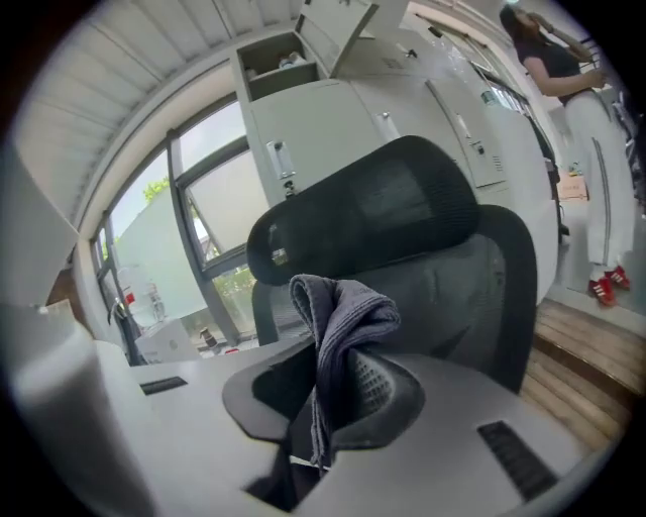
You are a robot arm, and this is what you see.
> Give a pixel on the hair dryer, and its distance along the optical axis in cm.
Can't see any hair dryer.
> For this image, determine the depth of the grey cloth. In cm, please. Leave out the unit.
8.8
